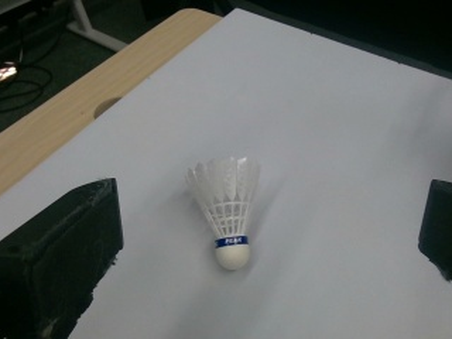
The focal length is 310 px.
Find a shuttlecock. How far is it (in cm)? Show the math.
Pixel: (226, 215)
Opposite edges: (223, 158), (223, 267)
Span in pixels = 267 − 158 = 109 px
Actual span ≈ 8.2 cm
Depth = focal length × actual span ÷ span in pixels = 310 × 8.2 ÷ 109 = 23.3 cm
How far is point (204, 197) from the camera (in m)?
0.24
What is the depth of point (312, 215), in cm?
27.3
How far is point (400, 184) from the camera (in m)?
0.29
